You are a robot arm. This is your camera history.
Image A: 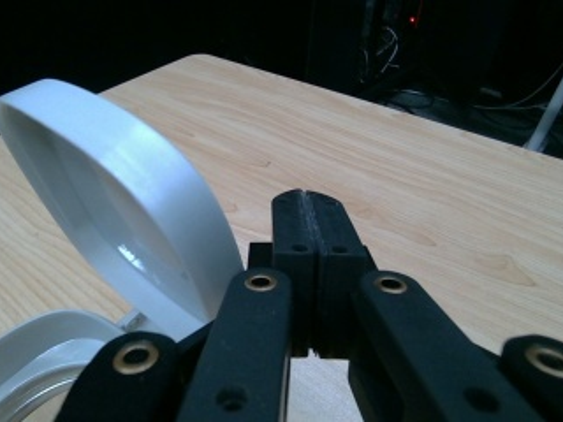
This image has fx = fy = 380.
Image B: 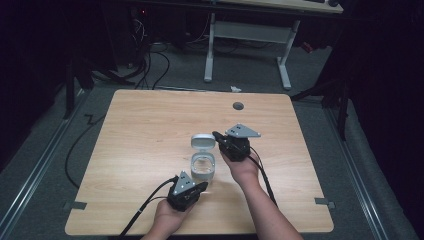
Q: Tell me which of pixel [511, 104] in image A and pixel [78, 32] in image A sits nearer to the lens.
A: Pixel [78, 32] in image A.
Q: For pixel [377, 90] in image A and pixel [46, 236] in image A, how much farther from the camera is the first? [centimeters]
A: ~132.6 centimetres.
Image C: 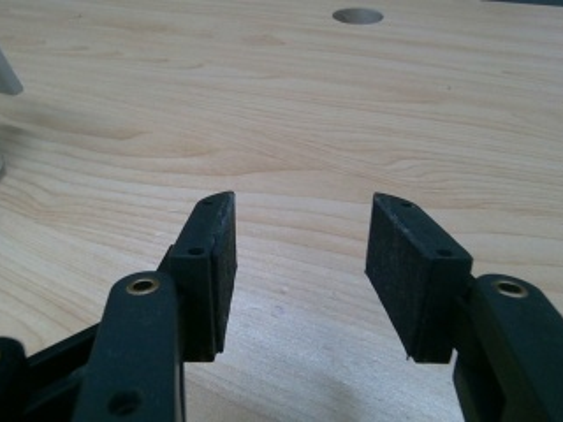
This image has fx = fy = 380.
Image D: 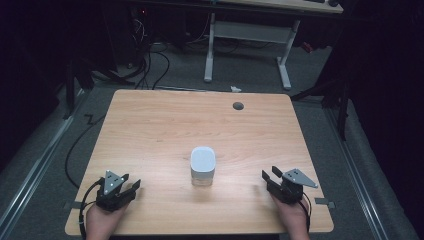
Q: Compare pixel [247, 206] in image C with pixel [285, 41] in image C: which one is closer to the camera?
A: Pixel [247, 206] in image C.
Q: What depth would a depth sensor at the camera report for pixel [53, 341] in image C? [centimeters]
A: ~13.6 centimetres.
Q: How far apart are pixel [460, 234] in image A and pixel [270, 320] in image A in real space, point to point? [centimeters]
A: ~27.2 centimetres.
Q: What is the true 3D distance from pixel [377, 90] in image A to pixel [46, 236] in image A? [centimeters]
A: ~154.6 centimetres.
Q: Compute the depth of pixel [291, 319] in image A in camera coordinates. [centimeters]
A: ~6.7 centimetres.
